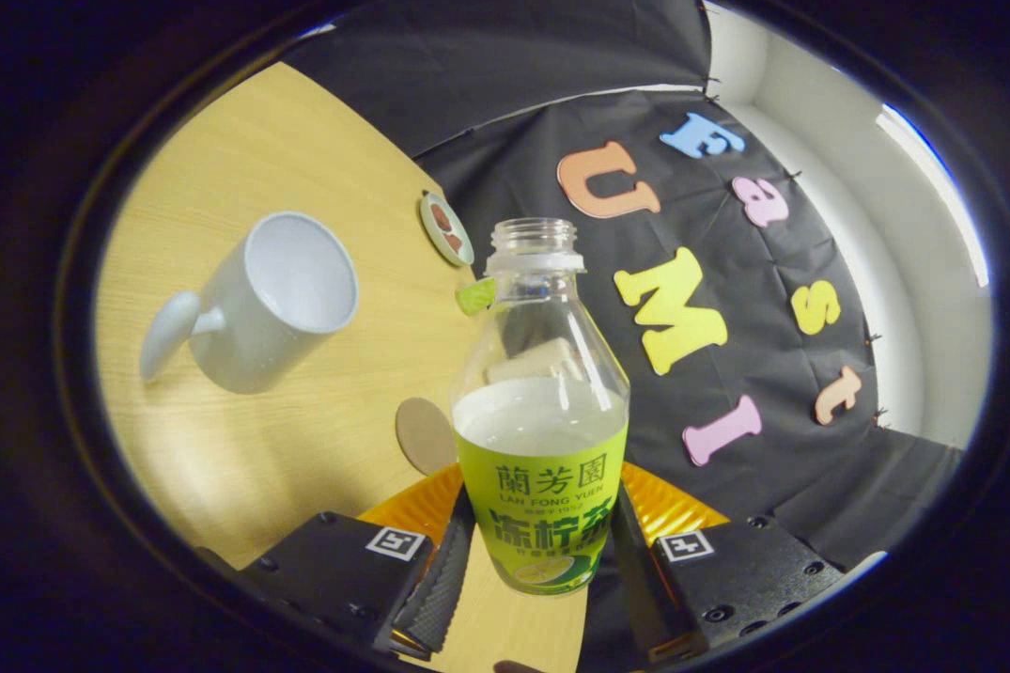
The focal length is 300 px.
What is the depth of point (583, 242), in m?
0.827
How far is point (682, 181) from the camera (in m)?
0.797
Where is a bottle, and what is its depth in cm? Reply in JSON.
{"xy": [541, 394], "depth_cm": 8.7}
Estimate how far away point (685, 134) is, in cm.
76.8
